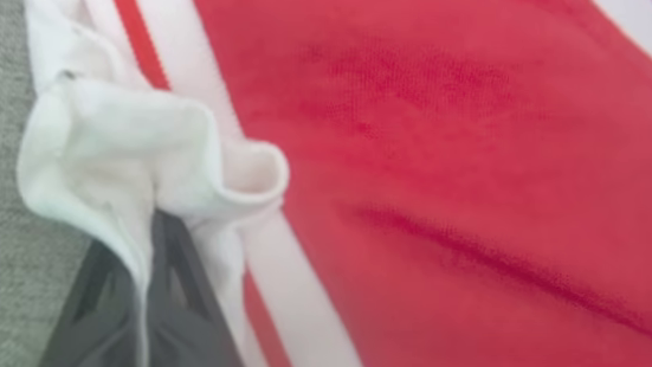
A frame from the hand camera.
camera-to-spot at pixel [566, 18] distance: 12 cm
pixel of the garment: [542, 194]
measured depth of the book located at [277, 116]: not in the image
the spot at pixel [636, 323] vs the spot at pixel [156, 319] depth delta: 4 cm
